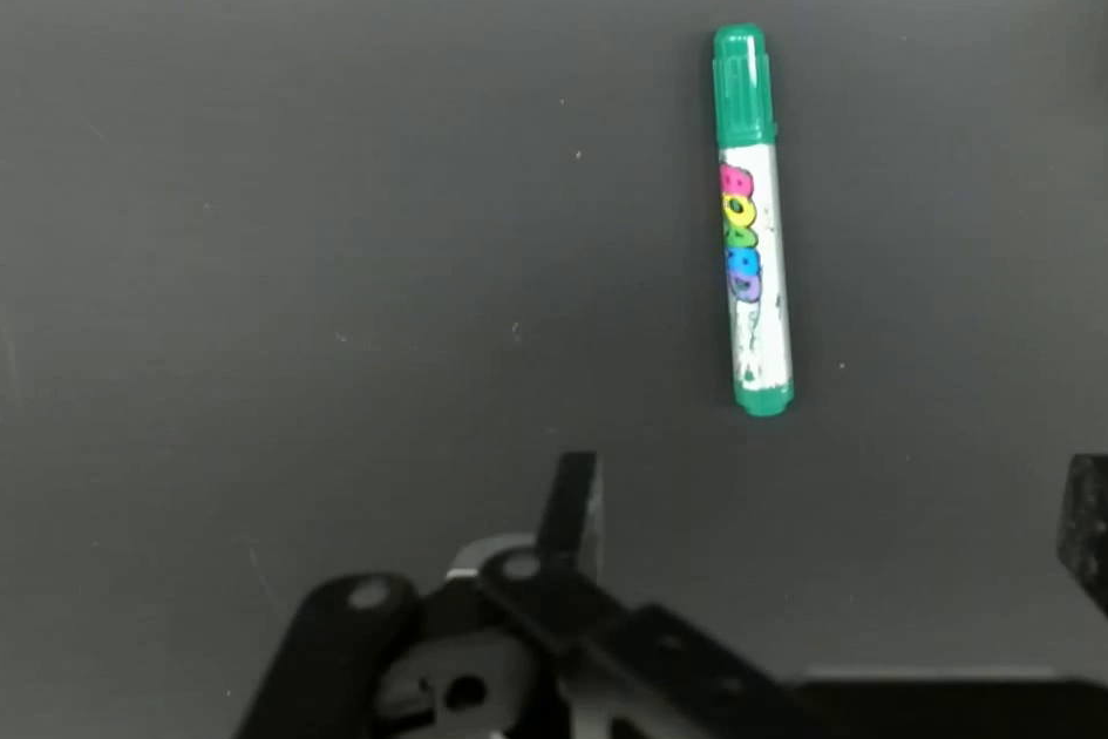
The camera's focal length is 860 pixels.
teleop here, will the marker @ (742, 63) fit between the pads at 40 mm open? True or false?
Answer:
True
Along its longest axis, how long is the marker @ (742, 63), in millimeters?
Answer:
close to 122 mm
